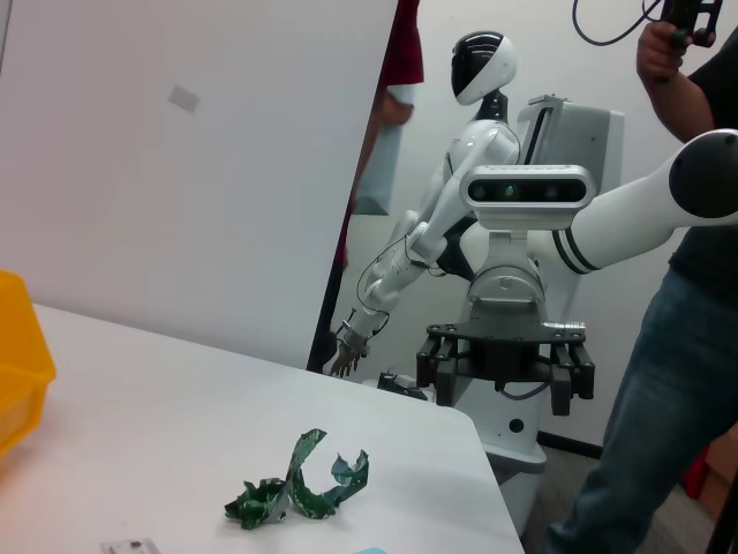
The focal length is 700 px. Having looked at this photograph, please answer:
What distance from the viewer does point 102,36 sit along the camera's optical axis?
0.733m

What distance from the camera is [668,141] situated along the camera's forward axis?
8.857 feet

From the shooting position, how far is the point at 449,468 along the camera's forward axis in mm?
637

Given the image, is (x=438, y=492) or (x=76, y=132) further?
(x=76, y=132)

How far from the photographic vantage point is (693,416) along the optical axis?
1329mm

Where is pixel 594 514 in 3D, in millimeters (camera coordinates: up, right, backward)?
(-487, 484, -1473)

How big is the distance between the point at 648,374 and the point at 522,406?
0.770 metres

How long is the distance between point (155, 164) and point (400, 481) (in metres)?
0.438

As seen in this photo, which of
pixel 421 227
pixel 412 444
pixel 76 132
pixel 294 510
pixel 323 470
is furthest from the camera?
pixel 421 227

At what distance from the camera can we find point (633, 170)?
2.716 m

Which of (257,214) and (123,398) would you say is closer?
(123,398)

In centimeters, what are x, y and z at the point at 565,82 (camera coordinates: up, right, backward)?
(73.9, 76.3, -264.6)

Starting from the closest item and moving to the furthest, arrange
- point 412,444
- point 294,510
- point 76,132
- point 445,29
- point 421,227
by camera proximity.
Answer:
1. point 294,510
2. point 412,444
3. point 76,132
4. point 421,227
5. point 445,29

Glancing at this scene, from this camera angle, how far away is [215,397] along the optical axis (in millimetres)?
658

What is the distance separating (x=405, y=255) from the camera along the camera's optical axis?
195.0cm

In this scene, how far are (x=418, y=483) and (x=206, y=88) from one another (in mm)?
464

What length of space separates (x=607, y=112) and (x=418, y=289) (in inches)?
29.91

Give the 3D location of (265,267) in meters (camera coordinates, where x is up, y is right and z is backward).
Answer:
(0.015, -0.110, -0.808)

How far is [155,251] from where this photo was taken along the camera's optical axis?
79.8 cm

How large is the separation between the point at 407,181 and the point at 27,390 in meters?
2.298

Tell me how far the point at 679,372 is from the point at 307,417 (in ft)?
3.021

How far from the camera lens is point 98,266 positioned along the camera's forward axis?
31.46 inches

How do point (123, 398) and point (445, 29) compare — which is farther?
point (445, 29)
